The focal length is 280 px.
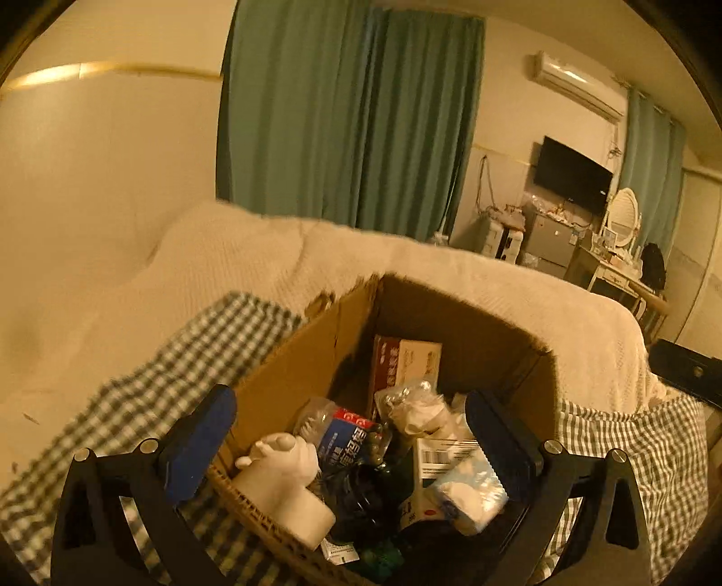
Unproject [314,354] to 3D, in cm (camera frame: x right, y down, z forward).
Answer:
(-3.1, 4.0, 23.9)

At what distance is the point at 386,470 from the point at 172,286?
431 mm

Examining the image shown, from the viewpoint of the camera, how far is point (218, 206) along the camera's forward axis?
0.724 metres

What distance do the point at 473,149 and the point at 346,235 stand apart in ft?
5.858

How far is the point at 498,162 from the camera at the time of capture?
167.9 centimetres

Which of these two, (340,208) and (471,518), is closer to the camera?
(471,518)

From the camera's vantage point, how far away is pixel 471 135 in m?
1.651

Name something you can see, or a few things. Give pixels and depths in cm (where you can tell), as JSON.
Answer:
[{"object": "checked cloth", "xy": [190, 361], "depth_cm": 27.7}, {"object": "plastic bottle", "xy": [348, 437], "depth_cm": 22.4}, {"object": "cardboard box", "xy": [293, 361], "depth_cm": 21.1}, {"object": "white figurine", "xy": [284, 487]}]

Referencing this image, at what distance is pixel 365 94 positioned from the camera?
1.705 m

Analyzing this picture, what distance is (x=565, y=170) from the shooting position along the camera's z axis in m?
1.441

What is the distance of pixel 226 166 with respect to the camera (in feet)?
2.534

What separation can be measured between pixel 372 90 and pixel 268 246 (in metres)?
1.989

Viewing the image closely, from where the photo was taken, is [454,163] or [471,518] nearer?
[471,518]

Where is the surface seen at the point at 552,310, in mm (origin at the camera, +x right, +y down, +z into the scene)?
(396, 4, 441)

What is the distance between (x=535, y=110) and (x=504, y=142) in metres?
0.419

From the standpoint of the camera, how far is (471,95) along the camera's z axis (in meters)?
1.480

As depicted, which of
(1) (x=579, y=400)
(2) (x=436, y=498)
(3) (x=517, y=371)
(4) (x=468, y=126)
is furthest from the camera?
(4) (x=468, y=126)

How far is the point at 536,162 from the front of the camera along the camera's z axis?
154.4 centimetres
